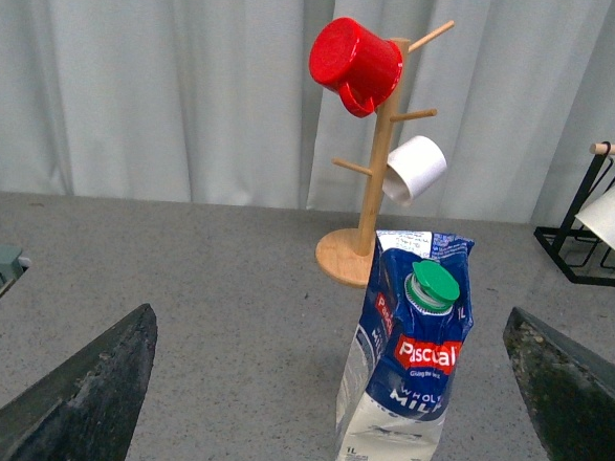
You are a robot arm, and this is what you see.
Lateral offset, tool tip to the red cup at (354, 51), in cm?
Roughly 5.1 cm right.

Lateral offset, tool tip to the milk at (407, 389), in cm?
Roughly 6.2 cm right.

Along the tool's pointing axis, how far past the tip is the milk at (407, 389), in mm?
About 97 mm.

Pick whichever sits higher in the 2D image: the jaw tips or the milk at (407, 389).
In the 2D image, the jaw tips appear higher than the milk at (407, 389).

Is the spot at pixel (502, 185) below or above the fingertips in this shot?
In the shot, the spot at pixel (502, 185) is above the fingertips.

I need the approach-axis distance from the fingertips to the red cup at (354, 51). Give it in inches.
13.4 in.

